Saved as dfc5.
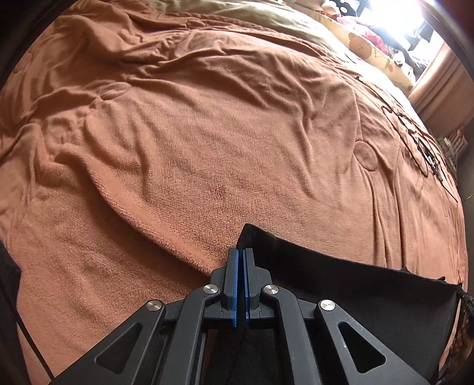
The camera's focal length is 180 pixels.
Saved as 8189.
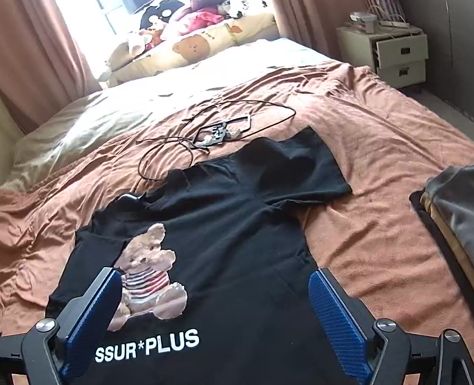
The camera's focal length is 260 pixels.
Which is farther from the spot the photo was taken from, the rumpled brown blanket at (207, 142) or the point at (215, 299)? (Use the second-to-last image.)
From the camera's viewpoint, the farther of the rumpled brown blanket at (207, 142) and the point at (215, 299) is the rumpled brown blanket at (207, 142).
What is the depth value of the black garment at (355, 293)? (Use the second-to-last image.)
As far as I can tell, the black garment at (355, 293) is 12.3 cm from the camera.
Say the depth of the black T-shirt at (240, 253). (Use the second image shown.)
Looking through the camera, the black T-shirt at (240, 253) is about 45.1 cm away.
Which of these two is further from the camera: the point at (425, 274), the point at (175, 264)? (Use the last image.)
Of the two, the point at (425, 274) and the point at (175, 264), the farther is the point at (175, 264).
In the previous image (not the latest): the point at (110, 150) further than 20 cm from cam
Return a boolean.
false
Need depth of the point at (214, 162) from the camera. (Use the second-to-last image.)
The camera sees the point at (214, 162) at a depth of 16.0 cm.
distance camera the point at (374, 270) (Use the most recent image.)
The distance from the camera to the point at (374, 270) comes out to 34.0 cm.
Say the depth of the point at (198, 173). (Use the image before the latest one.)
The depth at the point at (198, 173) is 15.2 cm.
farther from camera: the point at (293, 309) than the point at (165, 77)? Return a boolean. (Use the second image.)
false
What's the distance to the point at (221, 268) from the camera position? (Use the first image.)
Relative to the camera, the point at (221, 268) sits at a depth of 10.1 cm.
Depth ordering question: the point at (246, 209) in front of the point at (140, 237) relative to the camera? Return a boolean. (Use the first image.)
false
